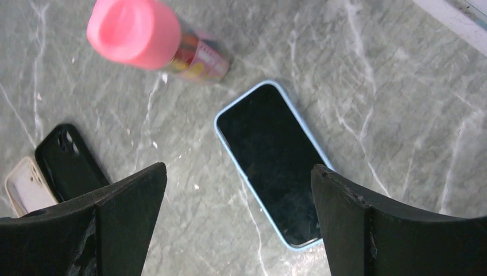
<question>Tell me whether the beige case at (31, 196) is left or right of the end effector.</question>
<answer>left</answer>
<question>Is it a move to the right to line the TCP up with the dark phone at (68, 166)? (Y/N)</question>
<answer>N</answer>
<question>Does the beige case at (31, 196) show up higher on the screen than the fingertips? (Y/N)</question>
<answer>N.</answer>
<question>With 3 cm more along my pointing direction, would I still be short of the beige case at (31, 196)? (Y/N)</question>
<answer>Y</answer>
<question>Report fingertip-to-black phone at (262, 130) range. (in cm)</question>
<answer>The black phone at (262, 130) is 8.8 cm away.</answer>
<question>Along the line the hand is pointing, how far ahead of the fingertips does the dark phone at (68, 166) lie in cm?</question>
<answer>Around 9.1 cm to go.</answer>
